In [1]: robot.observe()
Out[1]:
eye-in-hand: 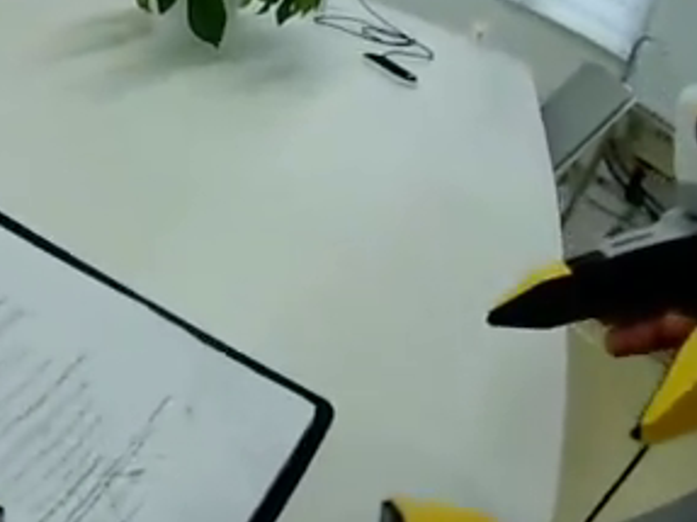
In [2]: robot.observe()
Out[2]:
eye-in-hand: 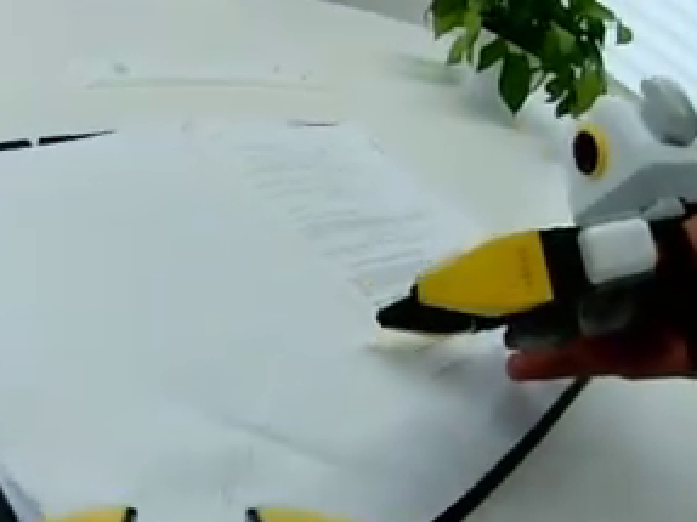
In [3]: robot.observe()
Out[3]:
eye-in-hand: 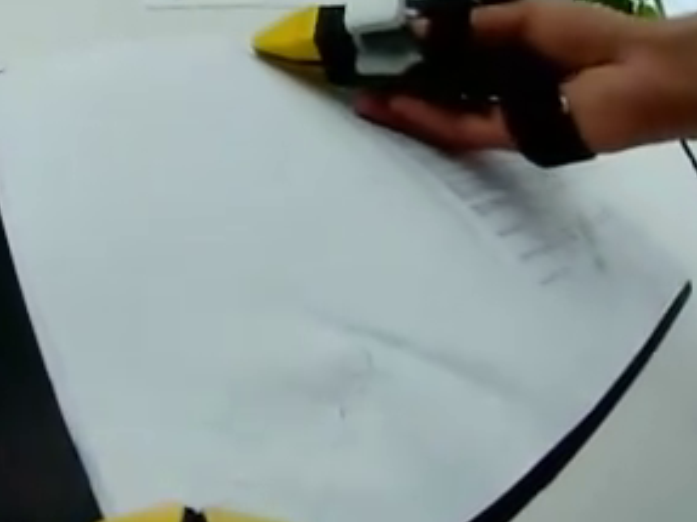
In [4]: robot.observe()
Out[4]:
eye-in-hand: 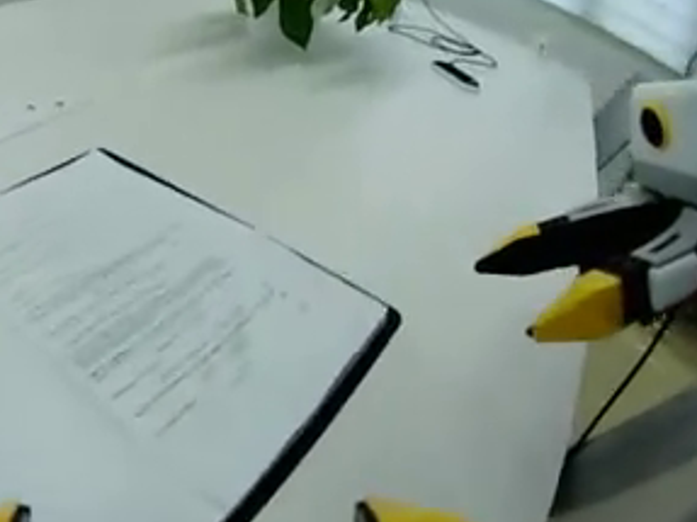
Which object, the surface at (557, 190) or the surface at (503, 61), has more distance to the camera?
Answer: The surface at (503, 61)
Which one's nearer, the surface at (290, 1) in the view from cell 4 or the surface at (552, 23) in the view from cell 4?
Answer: The surface at (290, 1) in the view from cell 4
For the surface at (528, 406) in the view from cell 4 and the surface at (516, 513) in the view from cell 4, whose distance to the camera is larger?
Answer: The surface at (528, 406) in the view from cell 4
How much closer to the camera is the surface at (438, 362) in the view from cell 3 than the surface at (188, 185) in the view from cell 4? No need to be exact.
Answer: 257 millimetres
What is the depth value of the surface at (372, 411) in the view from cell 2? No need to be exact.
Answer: Approximately 222 millimetres
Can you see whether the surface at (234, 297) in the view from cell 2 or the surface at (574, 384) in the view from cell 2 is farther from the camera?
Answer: The surface at (574, 384) in the view from cell 2
